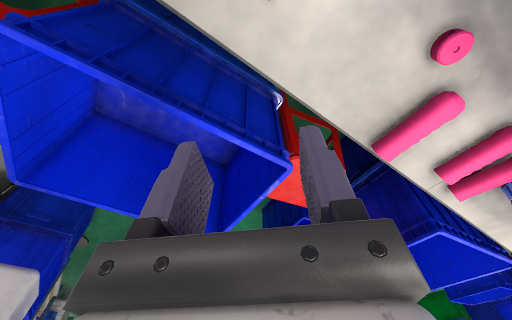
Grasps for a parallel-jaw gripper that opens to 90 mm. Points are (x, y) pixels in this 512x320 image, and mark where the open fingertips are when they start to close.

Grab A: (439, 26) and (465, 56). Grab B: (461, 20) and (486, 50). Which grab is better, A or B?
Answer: A

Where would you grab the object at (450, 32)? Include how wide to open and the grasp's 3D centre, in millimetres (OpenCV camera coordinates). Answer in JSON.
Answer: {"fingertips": [[428, 68], [470, 19]], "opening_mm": 61, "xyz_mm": [251, -149, 280]}

